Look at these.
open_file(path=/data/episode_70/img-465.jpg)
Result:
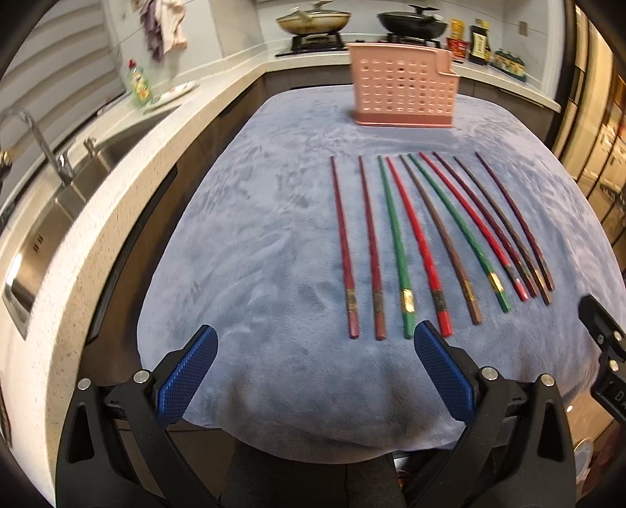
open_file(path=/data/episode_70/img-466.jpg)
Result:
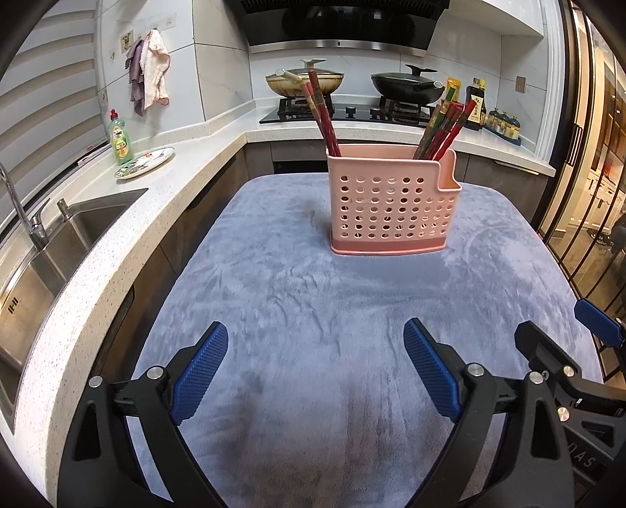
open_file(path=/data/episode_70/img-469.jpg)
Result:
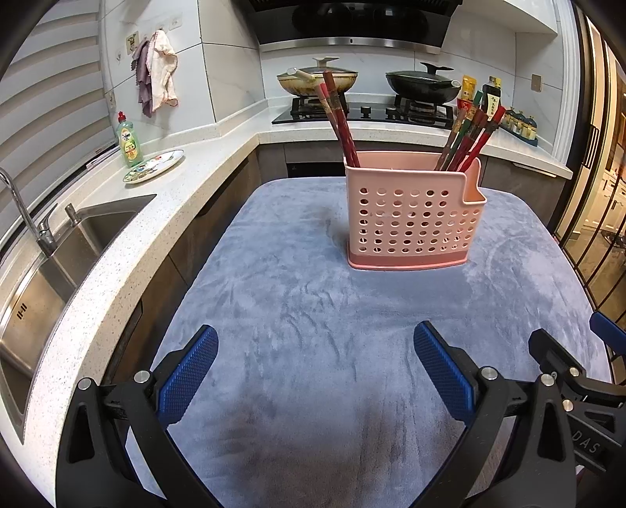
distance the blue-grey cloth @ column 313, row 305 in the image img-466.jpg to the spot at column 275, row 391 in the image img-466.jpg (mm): 115
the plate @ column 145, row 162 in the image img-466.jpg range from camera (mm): 556
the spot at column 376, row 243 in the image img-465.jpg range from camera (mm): 220
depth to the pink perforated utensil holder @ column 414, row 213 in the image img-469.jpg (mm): 264
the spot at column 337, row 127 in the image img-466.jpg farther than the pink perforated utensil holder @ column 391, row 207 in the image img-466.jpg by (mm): 390
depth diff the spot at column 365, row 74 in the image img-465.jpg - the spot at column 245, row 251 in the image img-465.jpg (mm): 53
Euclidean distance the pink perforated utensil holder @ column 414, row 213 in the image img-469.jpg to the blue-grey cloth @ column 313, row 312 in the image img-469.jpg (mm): 170
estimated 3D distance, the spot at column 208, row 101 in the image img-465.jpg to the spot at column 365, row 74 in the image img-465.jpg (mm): 319
